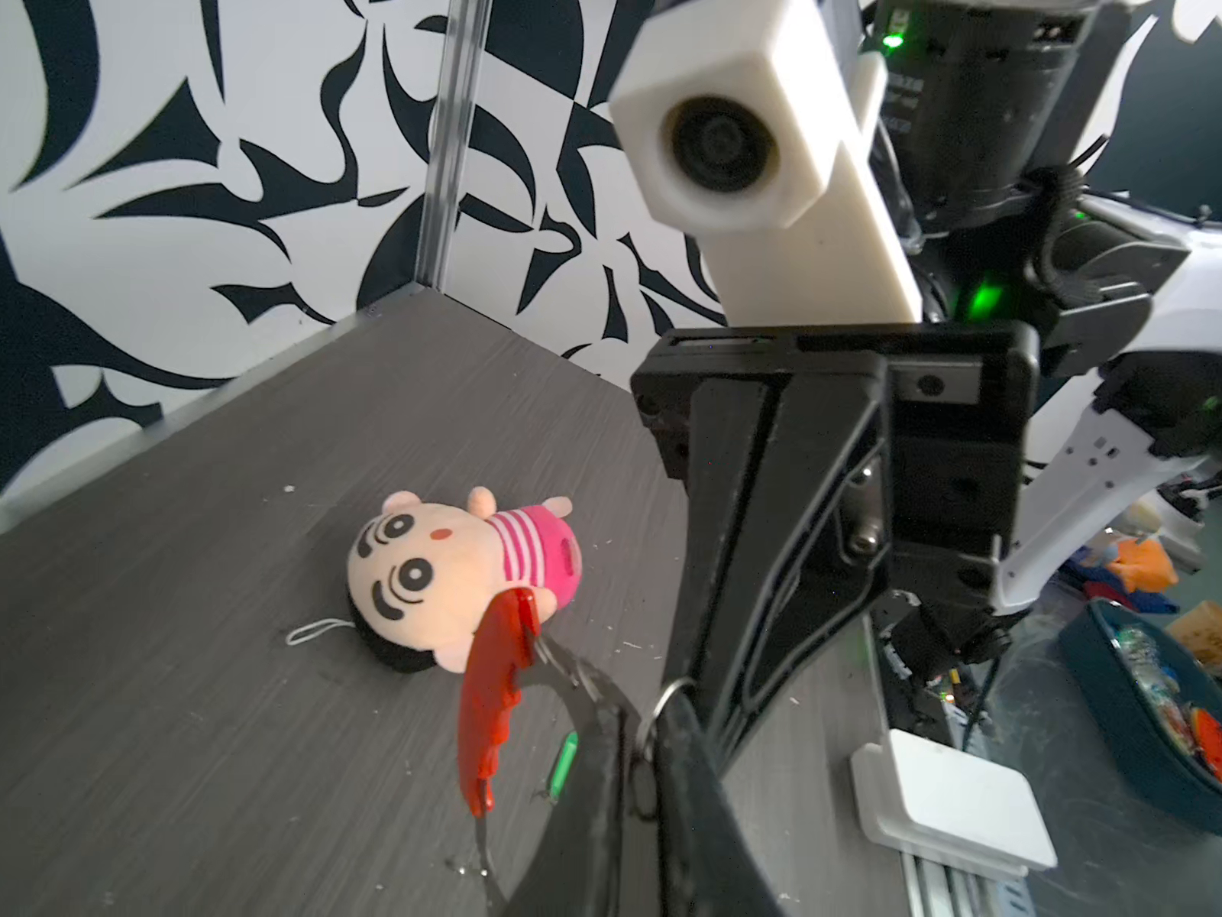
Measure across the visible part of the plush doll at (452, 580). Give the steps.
Actual size ≈ 17.4 cm
Edges: (348, 586), (580, 573)
Size in the image = √((580 - 348)² + (586 - 573)²) = 232 px
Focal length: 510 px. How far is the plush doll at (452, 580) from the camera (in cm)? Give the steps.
Distance from the camera = focal length · actual size / size in the image = 510 · 17.4 / 232 = 38.2 cm
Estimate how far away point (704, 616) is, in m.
0.10
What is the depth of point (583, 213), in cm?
73.4
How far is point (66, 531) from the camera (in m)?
0.36
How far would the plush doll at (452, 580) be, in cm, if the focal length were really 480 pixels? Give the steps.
Distance from the camera = focal length · actual size / size in the image = 480 · 17.4 / 232 = 36.0 cm
